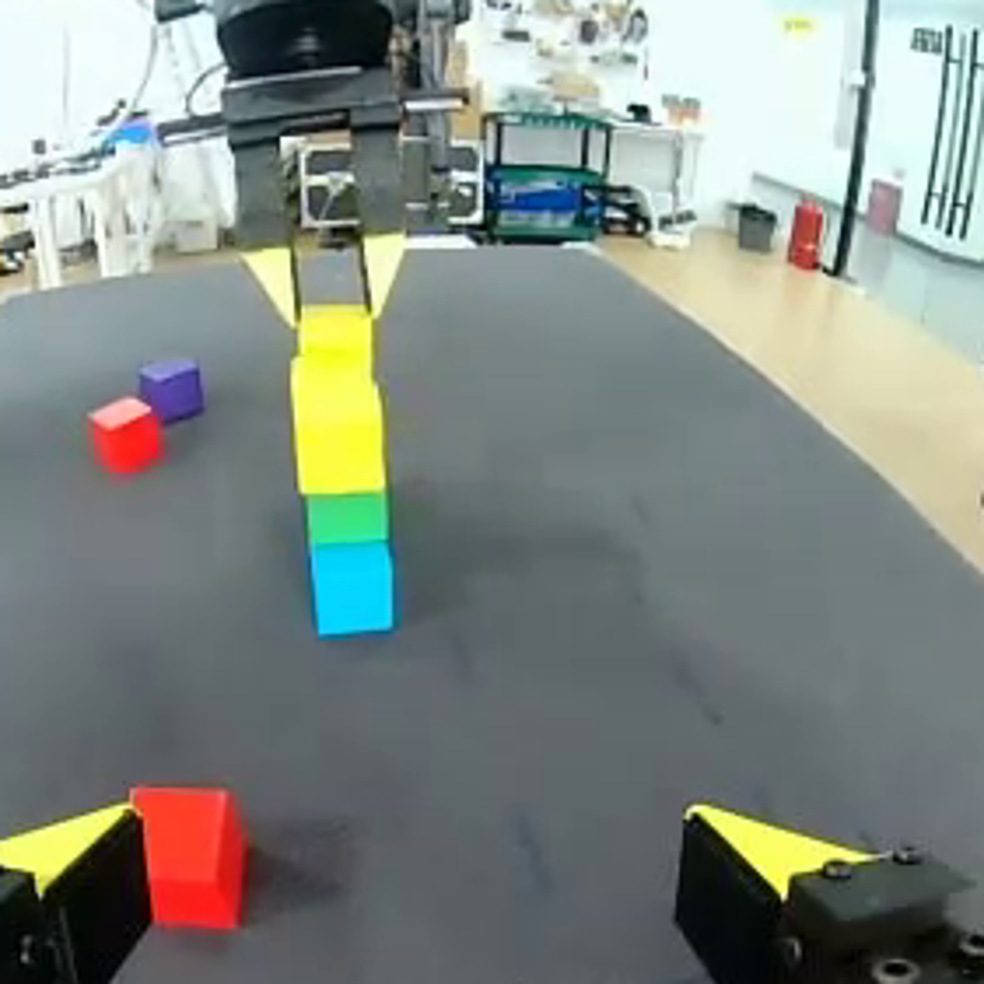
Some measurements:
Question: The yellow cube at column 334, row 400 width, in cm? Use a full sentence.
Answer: The real-world width of the yellow cube at column 334, row 400 is close to 3.0 centimeters.

